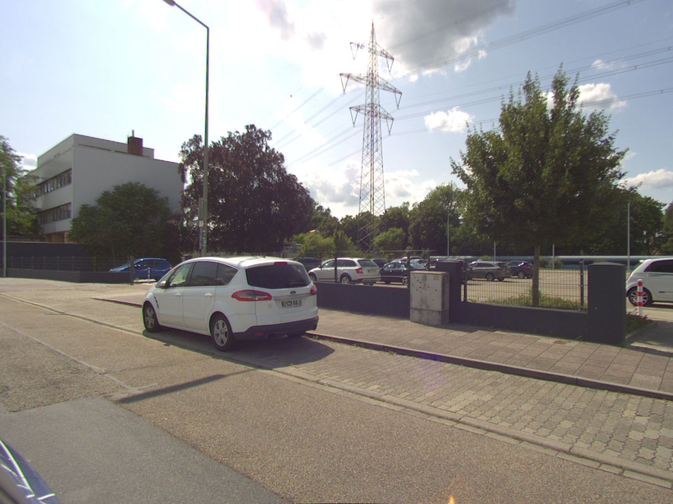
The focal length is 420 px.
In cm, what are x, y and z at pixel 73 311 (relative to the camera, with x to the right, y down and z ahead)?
(-808, 178, 1309)

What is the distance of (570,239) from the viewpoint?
410 inches

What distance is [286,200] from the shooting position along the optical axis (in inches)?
1589

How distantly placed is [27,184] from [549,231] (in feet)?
191

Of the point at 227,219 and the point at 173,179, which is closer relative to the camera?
the point at 227,219

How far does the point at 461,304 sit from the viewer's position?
862 centimetres

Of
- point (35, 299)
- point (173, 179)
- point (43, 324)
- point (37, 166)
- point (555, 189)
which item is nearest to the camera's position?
point (555, 189)

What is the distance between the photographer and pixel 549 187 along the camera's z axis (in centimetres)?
942

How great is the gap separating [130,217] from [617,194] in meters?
42.1

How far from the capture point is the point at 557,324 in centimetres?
718

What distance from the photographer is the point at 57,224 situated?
148 feet

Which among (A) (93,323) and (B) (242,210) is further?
(B) (242,210)

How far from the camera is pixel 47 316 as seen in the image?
1165cm

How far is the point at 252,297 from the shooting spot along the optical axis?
275 inches

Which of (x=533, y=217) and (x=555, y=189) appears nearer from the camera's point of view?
(x=555, y=189)

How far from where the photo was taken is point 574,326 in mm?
7090

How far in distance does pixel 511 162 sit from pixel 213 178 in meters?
35.6

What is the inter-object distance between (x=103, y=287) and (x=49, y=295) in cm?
430

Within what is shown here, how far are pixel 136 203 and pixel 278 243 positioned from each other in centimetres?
1461

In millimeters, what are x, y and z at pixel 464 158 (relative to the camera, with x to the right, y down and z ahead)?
(3560, -2528, 11607)

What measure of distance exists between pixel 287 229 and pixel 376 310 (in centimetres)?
3267

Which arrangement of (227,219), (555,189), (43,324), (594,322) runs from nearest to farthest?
(594,322) < (555,189) < (43,324) < (227,219)

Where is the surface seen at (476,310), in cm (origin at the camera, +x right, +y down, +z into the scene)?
(282, 115, 837)
